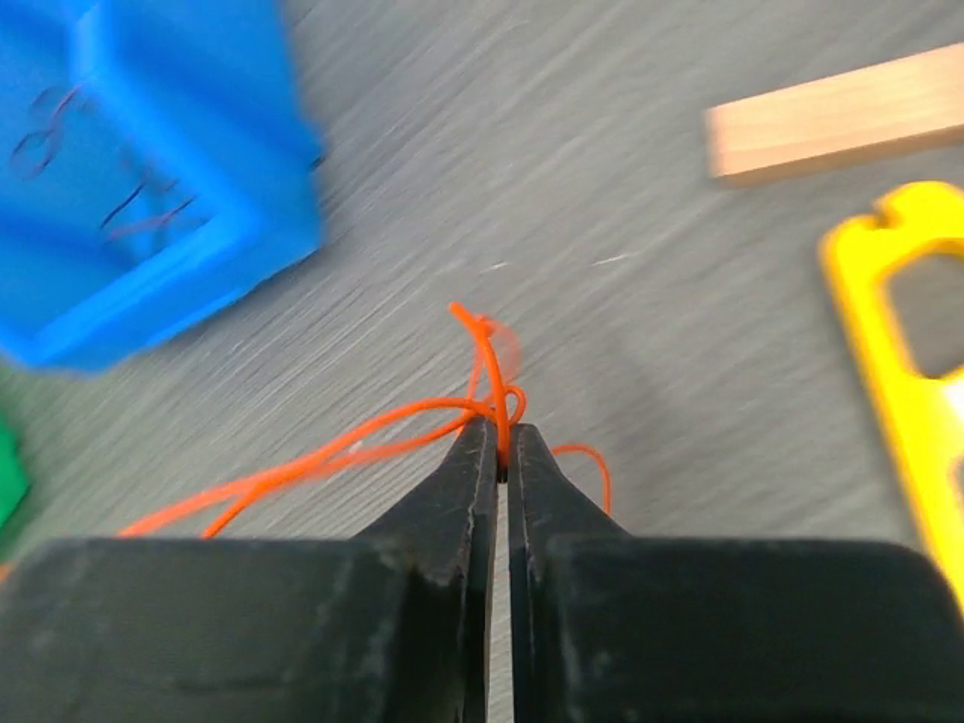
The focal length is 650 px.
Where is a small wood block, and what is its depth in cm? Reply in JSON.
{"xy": [913, 104], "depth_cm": 19.1}
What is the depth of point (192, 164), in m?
0.226
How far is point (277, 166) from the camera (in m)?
0.280
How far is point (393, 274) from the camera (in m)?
0.281
